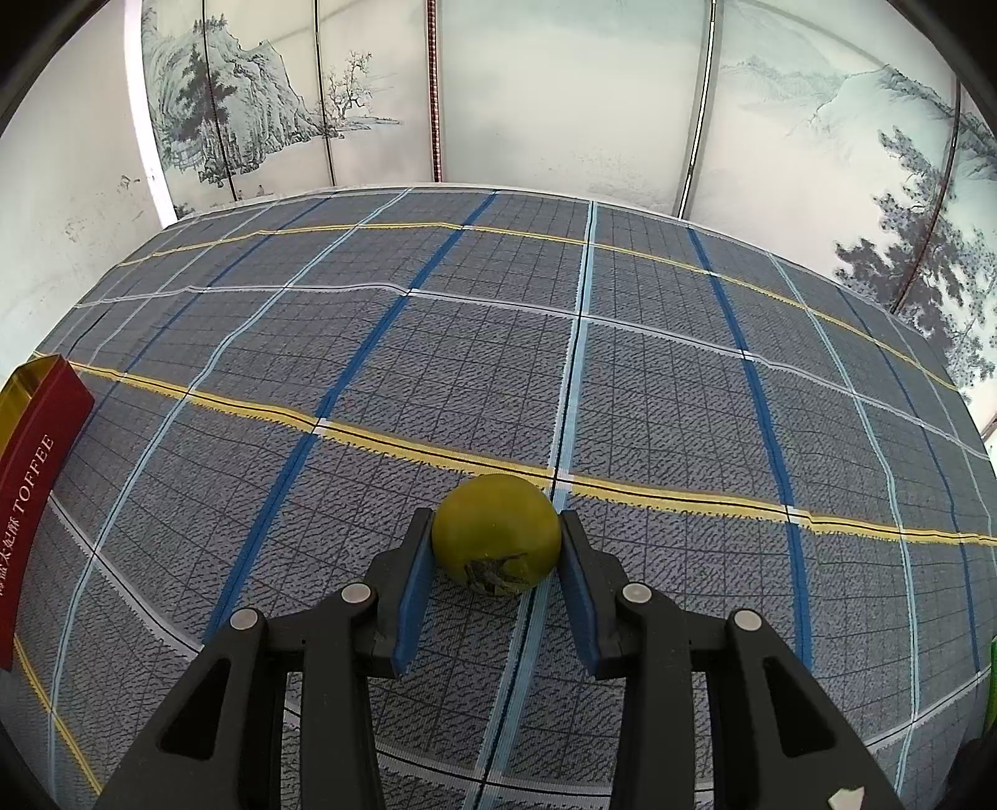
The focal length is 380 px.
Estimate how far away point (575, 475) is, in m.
0.141
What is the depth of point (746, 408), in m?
0.163
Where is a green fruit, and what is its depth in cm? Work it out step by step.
Position in the image: (496, 529)
Endpoints: (432, 534), (560, 534)
Size in the image = 560 - 432 = 128 px
Real size ≈ 3.6 cm
Distance from the camera = focal length * real size / size in the image = 380 * 3.6 / 128 = 10.7 cm
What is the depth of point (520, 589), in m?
0.101
